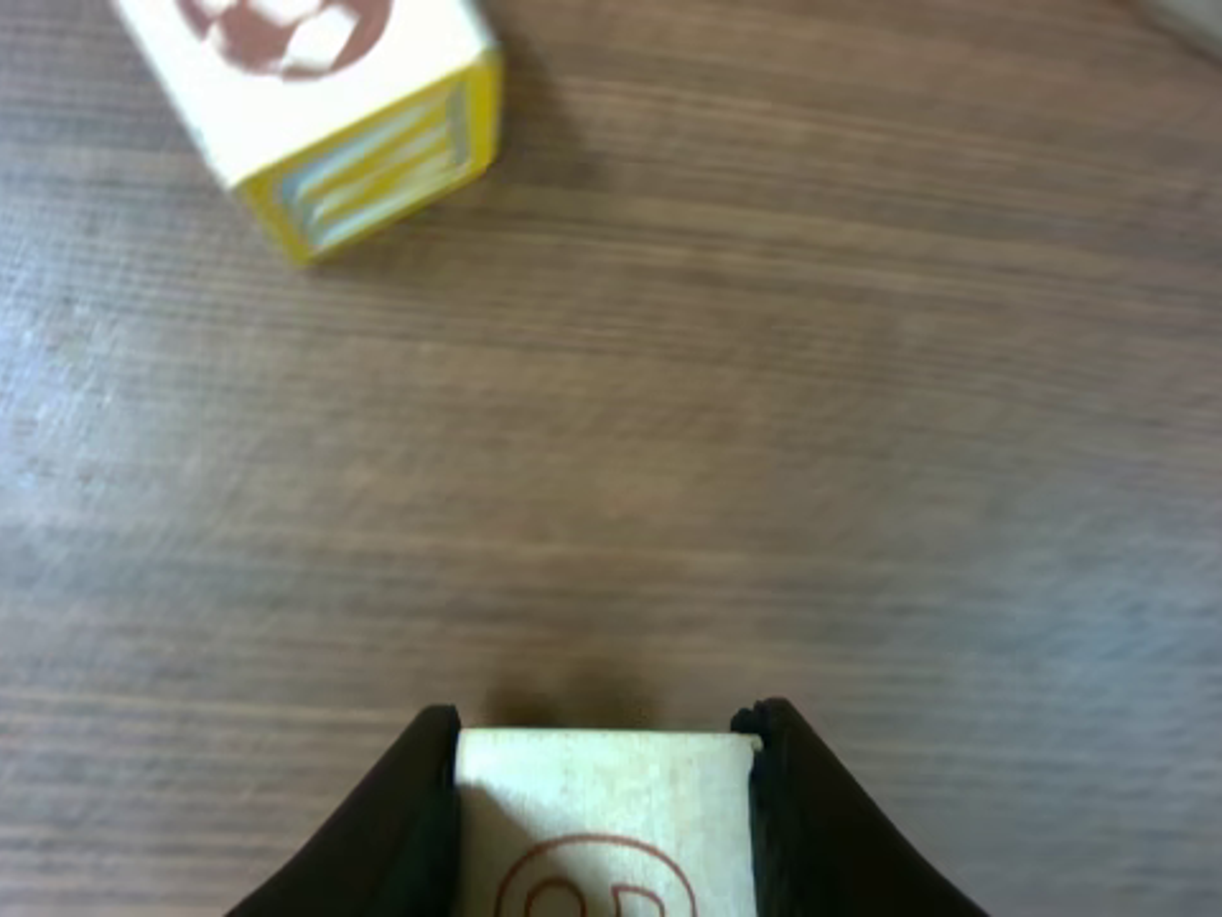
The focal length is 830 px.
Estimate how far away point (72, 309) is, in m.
0.104
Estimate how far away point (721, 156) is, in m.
0.116
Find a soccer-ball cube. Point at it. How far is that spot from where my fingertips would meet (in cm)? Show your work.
Where the fingertips would meet: at (602, 753), depth ≈ 9.5 cm
Soccer-ball cube: at (294, 39), depth ≈ 7.9 cm
Forward = object depth - fingertip depth = 7.9 - 9.5 = -1.6 cm
Right of the fingertips ≈ -3.0 cm
Down from the fingertips ≈ -7.4 cm
Distance = √(forward² + right² + down²) = √((-1.6)² + (-3.0)² + (-7.4)²) = 8.1 cm
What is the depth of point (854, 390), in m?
0.117
